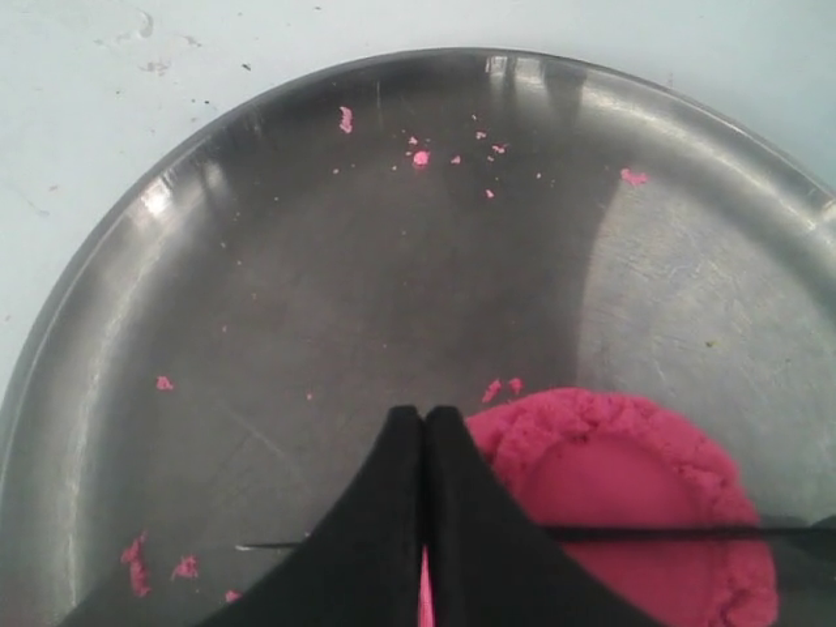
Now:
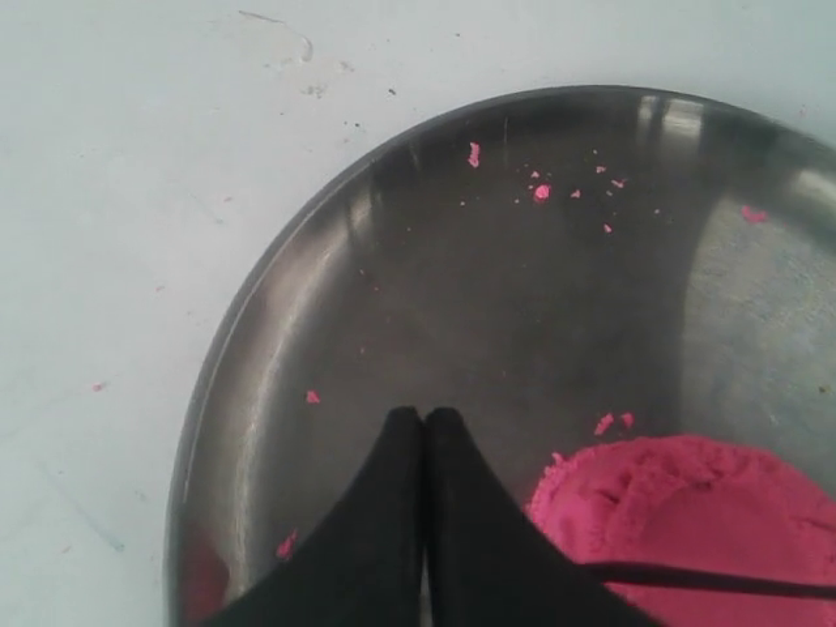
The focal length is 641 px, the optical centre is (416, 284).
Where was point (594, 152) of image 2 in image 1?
[474, 117]
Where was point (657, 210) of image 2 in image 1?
[539, 175]
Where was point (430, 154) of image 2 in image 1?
[297, 118]
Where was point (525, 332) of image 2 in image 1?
[405, 301]
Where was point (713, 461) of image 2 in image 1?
[587, 411]
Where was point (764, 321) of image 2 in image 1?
[648, 280]
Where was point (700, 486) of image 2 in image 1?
[577, 439]
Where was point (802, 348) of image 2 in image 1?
[686, 304]
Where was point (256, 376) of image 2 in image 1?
[92, 361]
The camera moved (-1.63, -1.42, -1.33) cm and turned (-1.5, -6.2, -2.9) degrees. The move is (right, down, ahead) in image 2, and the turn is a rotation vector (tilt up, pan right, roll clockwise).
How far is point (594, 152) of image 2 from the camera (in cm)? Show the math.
Match in image 1: (474, 117)
Lens distortion: small
With the camera's turn undone = (474, 117) rotated by (1.5, 6.2, 2.9) degrees = (555, 101)
Disparity in y = 101 - 152 = -51 px
Pixels from centre = 101 - 284 = -183 px
Depth = (focal length * move down - pixels from centre * move ahead) / disparity = (641 * (-1.42) - (-183) * (-1.33)) / (-51) = (-910.22 - 243.39) / (-51) = -1153.61 / (-51) = 22.6 cm
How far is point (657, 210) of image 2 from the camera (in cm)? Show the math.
Match in image 1: (539, 175)
Lens distortion: small
With the camera's turn undone = (539, 175) rotated by (1.5, 6.2, 2.9) degrees = (620, 163)
Disparity in y = 163 - 210 = -47 px
Pixels from centre = 163 - 284 = -121 px
Depth = (focal length * move down - pixels from centre * move ahead) / disparity = (641 * (-1.42) - (-121) * (-1.33)) / (-47) = (-910.22 - 160.93) / (-47) = -1071.15 / (-47) = 22.8 cm
